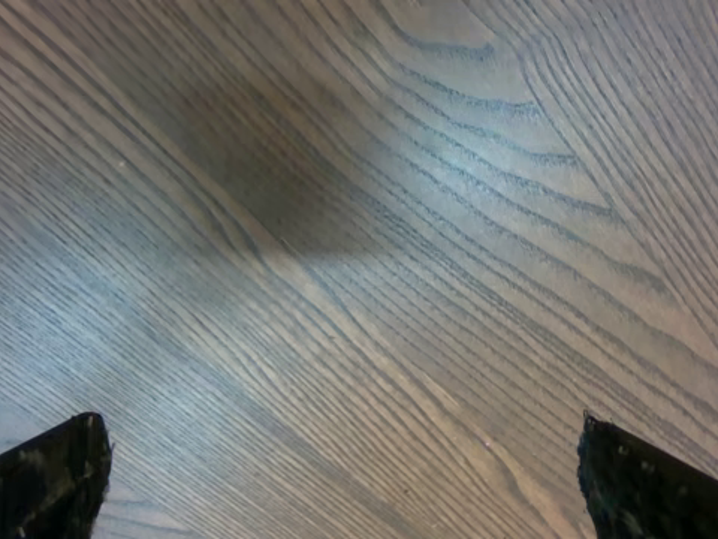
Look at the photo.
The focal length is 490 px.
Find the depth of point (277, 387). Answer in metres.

Maybe 0.248 metres.

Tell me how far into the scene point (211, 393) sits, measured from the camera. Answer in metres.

0.247 metres from the camera.

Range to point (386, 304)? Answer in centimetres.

23.7 centimetres.

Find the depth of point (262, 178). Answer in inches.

The camera is 8.3 inches from point (262, 178).

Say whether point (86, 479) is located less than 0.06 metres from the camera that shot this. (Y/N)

N

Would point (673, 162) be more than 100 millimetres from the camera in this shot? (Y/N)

Y

